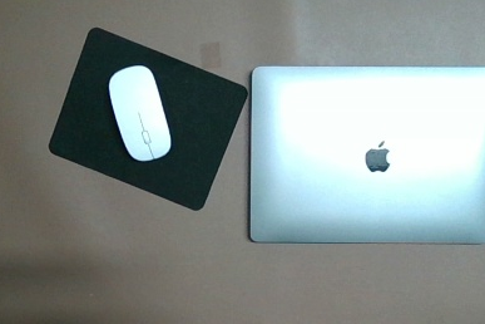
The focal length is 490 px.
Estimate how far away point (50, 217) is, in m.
0.616
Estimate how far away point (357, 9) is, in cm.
57.0
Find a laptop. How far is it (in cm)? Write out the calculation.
Location: (369, 153)
Opposite edges: (378, 67), (378, 241)
Size in pixels = 241 − 67 = 174 px
True size ≈ 20.9 cm
Depth = focal length × true size ÷ size in pixels = 490 × 20.9 ÷ 174 = 58.9 cm
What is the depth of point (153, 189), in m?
0.607
